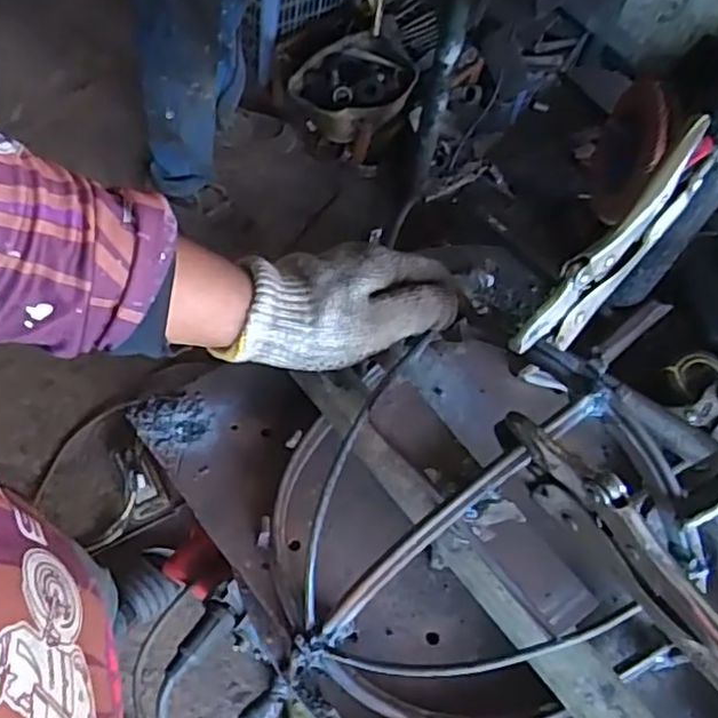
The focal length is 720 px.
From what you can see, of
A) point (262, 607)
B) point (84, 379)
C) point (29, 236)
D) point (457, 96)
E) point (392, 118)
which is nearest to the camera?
point (29, 236)

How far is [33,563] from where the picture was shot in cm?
27.6

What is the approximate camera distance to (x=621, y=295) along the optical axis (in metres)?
0.575

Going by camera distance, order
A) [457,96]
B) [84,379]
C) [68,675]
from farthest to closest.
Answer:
[457,96], [84,379], [68,675]

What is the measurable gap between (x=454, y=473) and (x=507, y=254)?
12.08 inches

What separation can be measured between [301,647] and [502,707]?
0.118 m

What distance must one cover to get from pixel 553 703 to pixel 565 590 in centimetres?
9.4

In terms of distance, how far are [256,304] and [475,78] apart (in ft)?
5.442

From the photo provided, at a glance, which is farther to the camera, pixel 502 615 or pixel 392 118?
pixel 392 118

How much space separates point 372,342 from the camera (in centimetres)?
39.9

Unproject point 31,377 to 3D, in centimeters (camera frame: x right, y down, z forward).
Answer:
(-64.4, 3.8, 139.8)

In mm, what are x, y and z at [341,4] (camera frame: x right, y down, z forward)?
(-45, -883, 1849)

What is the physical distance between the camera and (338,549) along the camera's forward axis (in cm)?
43.3

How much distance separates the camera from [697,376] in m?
0.543

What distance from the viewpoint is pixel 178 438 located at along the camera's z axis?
0.451 meters

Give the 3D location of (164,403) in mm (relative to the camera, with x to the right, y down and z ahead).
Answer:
(-124, 28, 454)

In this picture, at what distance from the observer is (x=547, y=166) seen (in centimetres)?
73.5

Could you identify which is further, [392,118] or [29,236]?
[392,118]

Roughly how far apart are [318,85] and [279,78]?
10.4 centimetres

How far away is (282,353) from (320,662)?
0.168 m

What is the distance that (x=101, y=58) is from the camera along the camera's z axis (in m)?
2.228

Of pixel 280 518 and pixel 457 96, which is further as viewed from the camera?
pixel 457 96

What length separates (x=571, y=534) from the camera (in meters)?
0.358
